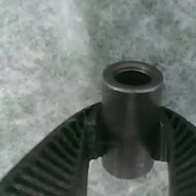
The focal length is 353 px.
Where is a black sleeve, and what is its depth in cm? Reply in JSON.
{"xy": [129, 106], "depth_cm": 10.6}
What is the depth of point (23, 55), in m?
0.127
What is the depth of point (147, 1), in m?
0.121
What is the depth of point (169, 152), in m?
0.107
